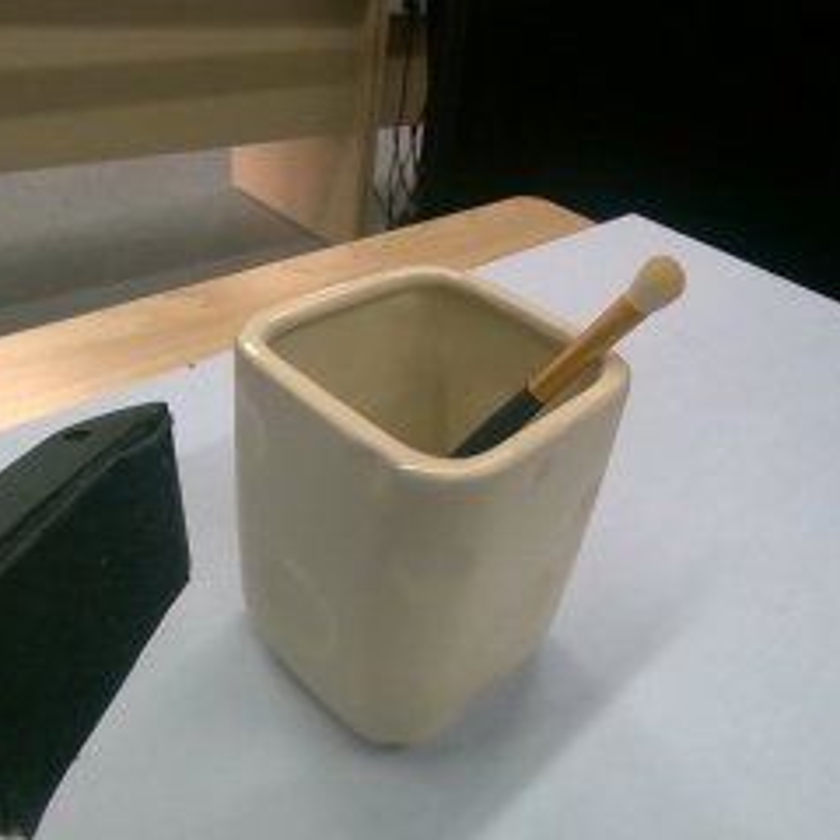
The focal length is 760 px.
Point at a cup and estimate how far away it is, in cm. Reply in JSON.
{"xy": [411, 544], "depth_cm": 16.7}
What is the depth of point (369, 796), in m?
0.21
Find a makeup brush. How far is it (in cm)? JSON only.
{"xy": [656, 288], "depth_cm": 19.3}
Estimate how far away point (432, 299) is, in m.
0.23
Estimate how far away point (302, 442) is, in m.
0.17
